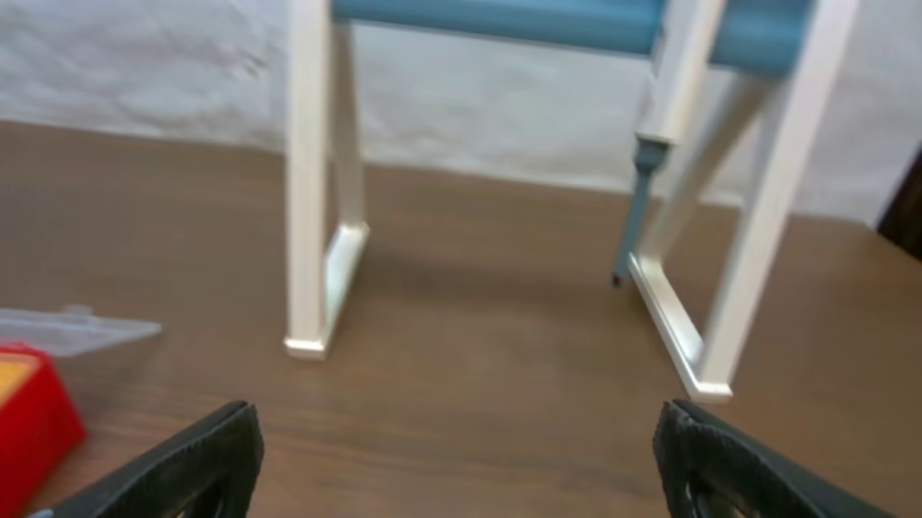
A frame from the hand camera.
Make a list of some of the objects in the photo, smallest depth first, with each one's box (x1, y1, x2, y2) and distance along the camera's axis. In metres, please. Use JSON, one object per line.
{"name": "white frame stand", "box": [285, 0, 369, 360], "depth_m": 0.263}
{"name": "white frame stand", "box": [630, 0, 859, 401], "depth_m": 0.267}
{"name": "clear plastic piece", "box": [0, 305, 161, 357], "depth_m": 0.311}

